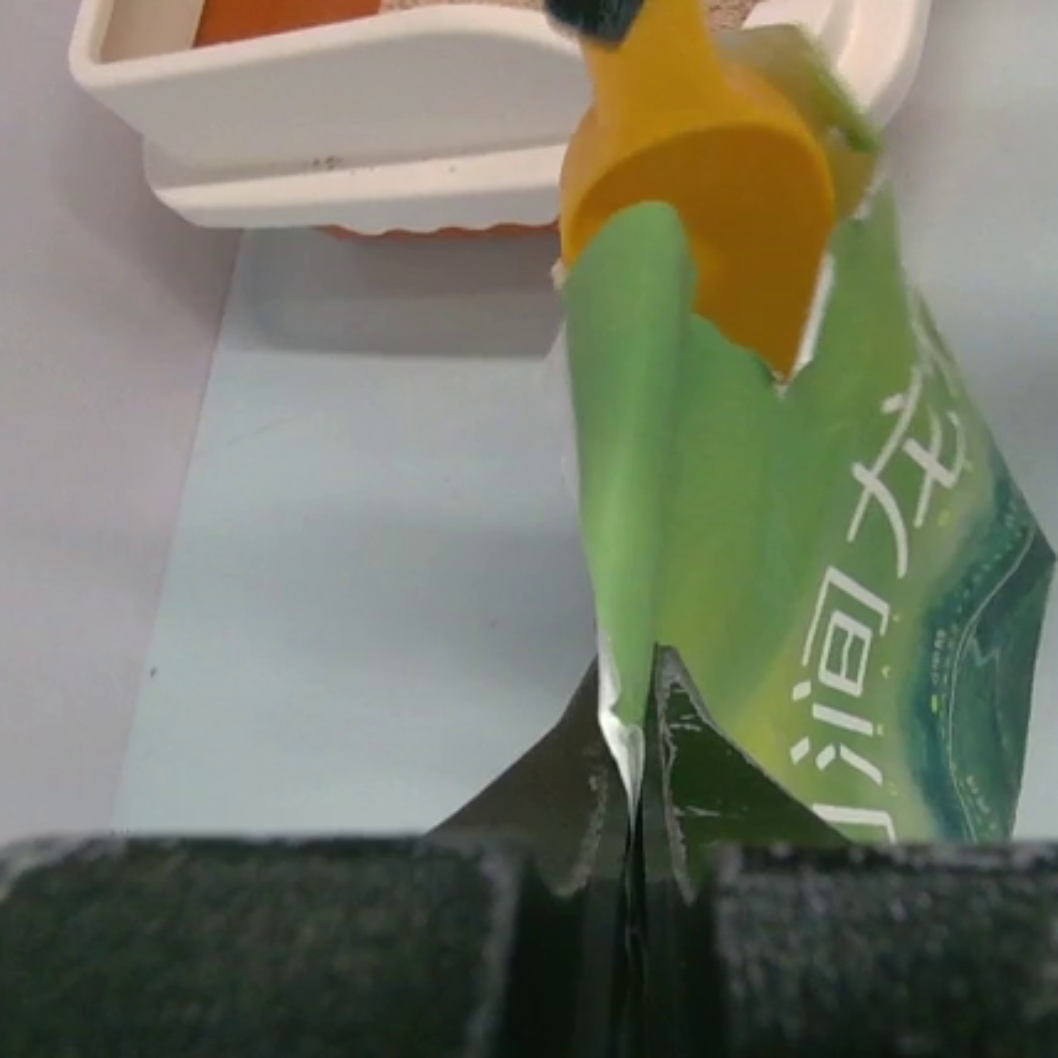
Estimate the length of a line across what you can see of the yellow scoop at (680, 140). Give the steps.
Actual size ≈ 4.7 cm
Edges: (587, 115), (830, 182)
Apparent size = √((830 - 587)² + (182 - 115)²) = 252 px
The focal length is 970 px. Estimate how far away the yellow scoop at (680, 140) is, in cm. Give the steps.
Distance = focal length · actual size / apparent size = 970 · 4.7 / 252 = 18.1 cm
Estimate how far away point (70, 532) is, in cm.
51.5
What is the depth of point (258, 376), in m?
0.572
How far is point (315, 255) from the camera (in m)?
0.575
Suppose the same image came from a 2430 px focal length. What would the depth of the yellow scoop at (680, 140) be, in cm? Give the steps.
Distance = focal length · actual size / apparent size = 2430 · 4.7 / 252 = 45.3 cm
